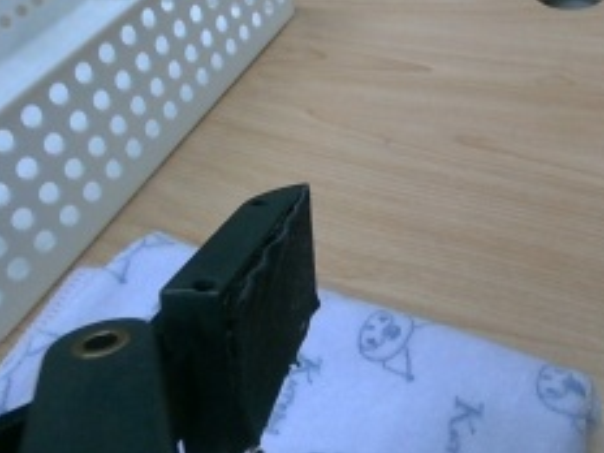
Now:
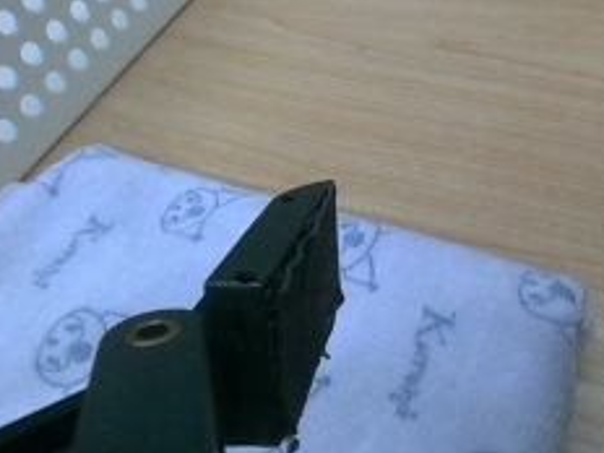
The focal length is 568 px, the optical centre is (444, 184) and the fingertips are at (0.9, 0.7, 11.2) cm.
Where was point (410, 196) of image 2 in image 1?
[434, 285]
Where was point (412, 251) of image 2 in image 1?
[443, 344]
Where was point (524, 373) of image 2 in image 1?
out of view
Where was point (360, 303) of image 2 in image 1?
[399, 392]
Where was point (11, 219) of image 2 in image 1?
[88, 306]
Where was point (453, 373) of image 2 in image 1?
out of view
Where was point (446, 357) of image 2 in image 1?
[475, 445]
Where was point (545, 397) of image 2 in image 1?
out of view
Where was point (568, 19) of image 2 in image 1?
[574, 118]
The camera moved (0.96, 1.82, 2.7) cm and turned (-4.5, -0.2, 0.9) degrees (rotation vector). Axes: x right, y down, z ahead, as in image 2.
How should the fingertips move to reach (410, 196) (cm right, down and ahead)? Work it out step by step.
Match in image 1: (434, 285)
Lens distortion: small
Corrected for the turn = (434, 285) rotated by (4.5, 0.2, -0.9) degrees = (437, 240)
Parallax in y = 240 - 196 = 44 px
Pixels from centre = 240 - 184 = 56 px
Depth = (focal length × move down - pixels from centre × move ahead) / parallax = (568 × 1.82 - 56 × 2.7) / 44 = (1033.76 - 151.2) / 44 = 882.56 / 44 = 20.1 cm
Right of the camera = (x - centre x) × depth / focal length = (410 - 444) × 20.1 / 568 = -1.2 cm
Down from the camera = (y - centre y) × depth / focal length = (196 - 184) × 20.1 / 568 = 0.4 cm
From the fingertips = (right, down, depth) - fingertips = (-1.2, 0.4, 20.1) - (0.9, 0.7, 11.2) = (-2.1, -0.3, 8.9) cm
Would the fingertips close on that exact spot? no
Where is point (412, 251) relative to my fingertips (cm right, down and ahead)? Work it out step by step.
Match in image 1: (443, 344)
Lens distortion: small
Corrected for the turn = (443, 344) rotated by (4.5, 0.2, -0.9) degrees = (447, 297)
Parallax in y = 297 - 251 = 46 px
Pixels from centre = 297 - 184 = 113 px
Depth = (focal length × move down - pixels from centre × move ahead) / parallax = (568 × 1.82 - 113 × 2.7) / 46 = (1033.76 - 305.1) / 46 = 728.66 / 46 = 15.8 cm
Right of the camera = (x - centre x) × depth / focal length = (412 - 444) × 15.8 / 568 = -0.9 cm
Down from the camera = (y - centre y) × depth / focal length = (251 - 184) × 15.8 / 568 = 1.9 cm
From the fingertips = (right, down, depth) - fingertips = (-0.9, 1.9, 15.8) - (0.9, 0.7, 11.2) = (-1.8, 1.2, 4.6) cm
Would the fingertips close on that exact spot? no
